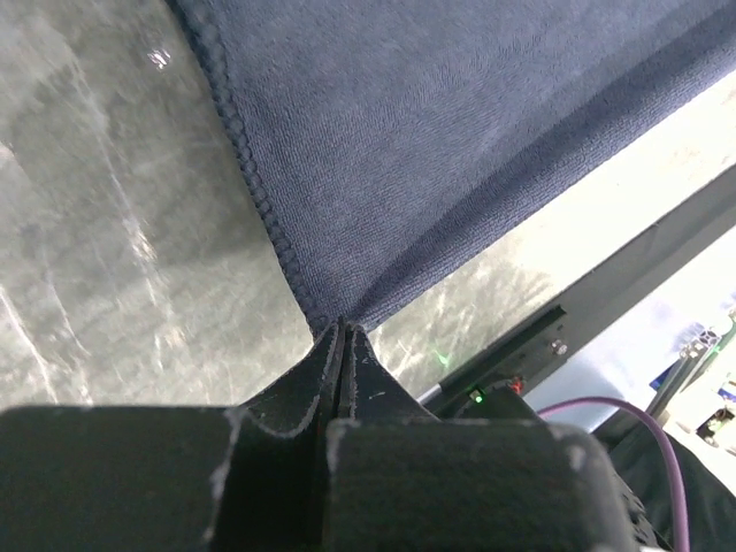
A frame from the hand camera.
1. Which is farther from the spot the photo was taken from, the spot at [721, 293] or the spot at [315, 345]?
spot at [721, 293]
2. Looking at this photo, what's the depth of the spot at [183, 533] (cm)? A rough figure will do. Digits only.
3
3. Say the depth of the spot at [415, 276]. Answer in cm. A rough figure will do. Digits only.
18
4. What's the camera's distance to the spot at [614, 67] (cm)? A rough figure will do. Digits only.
20
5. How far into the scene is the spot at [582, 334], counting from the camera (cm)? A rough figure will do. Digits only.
42
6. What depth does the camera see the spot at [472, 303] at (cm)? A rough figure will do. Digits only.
28
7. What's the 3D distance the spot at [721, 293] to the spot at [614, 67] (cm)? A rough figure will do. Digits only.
65
